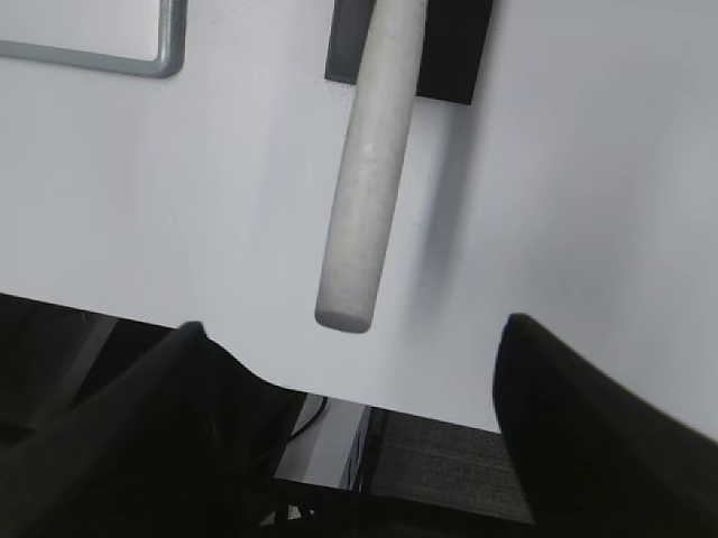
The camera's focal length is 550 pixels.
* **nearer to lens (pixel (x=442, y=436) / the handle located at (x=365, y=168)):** the handle located at (x=365, y=168)
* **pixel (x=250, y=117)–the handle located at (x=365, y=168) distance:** 6 inches
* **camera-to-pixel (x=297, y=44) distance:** 12 inches
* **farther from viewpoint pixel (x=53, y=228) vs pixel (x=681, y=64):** pixel (x=53, y=228)
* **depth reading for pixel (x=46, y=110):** 12 inches
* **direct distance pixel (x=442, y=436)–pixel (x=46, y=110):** 37 inches
